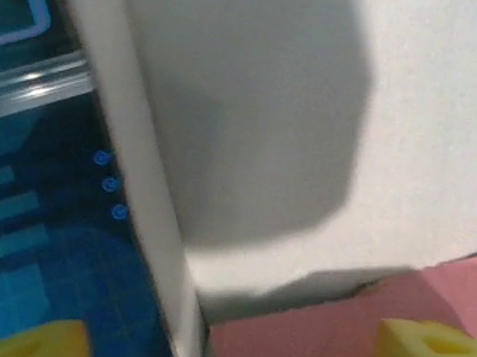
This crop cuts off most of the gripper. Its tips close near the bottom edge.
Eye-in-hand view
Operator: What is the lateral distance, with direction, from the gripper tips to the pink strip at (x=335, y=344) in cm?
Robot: 2.7 cm to the right, more or less.
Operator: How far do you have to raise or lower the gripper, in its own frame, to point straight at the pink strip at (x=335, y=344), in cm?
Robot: Move 3.6 cm down.
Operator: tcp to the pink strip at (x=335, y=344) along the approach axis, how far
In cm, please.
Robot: I'd say 3.6 cm.
